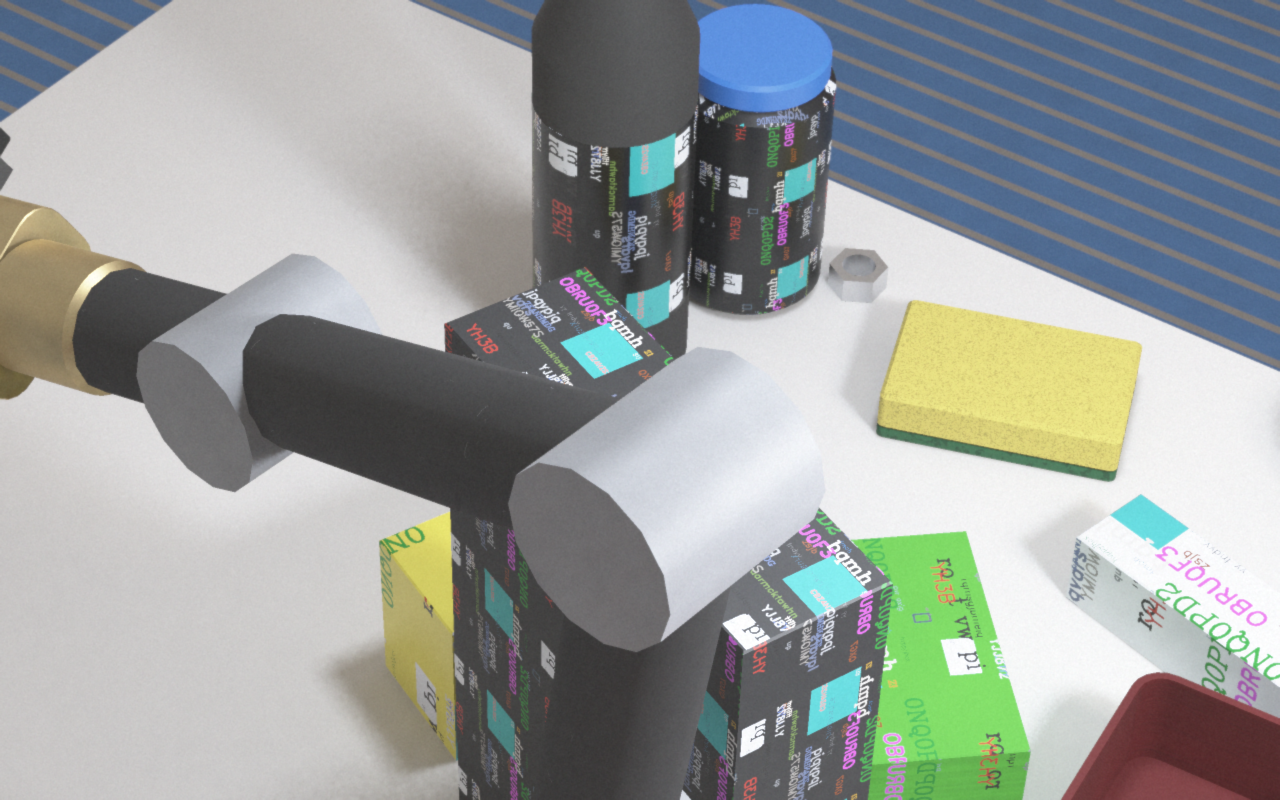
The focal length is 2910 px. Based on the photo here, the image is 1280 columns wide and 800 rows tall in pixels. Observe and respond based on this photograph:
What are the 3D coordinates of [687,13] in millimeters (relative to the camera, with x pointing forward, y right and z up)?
(1295, 21, 172)

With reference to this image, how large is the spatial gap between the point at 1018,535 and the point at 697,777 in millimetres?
389

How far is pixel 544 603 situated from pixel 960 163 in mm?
1621

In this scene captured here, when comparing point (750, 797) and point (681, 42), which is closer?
point (750, 797)

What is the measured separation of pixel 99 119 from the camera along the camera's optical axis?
5.105 ft

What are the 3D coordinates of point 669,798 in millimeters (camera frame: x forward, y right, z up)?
(883, 9, -121)

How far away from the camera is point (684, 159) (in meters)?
1.33

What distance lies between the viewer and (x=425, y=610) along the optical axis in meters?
1.20

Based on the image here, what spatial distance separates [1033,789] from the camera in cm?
122.9

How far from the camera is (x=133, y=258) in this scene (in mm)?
1472

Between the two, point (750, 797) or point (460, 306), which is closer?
point (750, 797)

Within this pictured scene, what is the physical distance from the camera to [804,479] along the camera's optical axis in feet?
2.61

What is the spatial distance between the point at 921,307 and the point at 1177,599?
0.744ft

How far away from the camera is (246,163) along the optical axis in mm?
1531

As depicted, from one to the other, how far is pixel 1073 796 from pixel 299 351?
1.288ft

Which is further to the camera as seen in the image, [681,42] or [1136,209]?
[1136,209]

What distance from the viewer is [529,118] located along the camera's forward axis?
156.5 centimetres
